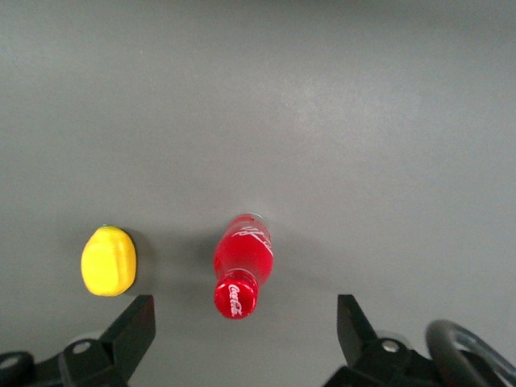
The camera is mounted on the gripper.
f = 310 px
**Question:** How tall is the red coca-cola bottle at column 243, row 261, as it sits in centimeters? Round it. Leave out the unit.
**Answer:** 18

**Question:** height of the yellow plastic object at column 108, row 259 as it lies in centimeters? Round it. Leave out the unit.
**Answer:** 4

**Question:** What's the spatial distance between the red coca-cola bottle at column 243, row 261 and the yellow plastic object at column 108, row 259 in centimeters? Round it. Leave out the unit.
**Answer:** 18

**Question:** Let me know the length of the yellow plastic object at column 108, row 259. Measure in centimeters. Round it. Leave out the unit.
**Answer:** 8

